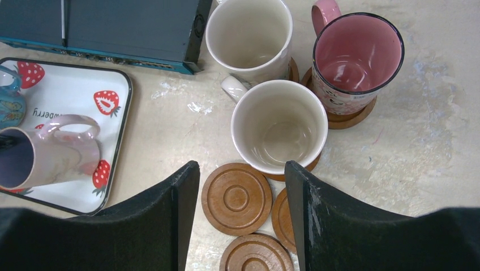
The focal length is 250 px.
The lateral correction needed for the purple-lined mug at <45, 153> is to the left.
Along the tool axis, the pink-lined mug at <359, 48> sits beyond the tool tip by 0.197 m.
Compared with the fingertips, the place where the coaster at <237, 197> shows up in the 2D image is lower.
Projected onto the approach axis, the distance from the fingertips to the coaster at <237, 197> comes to 0.084 m.
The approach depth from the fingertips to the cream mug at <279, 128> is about 0.163 m.
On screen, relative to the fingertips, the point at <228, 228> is lower.
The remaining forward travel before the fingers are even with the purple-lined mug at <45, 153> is 0.121 m.
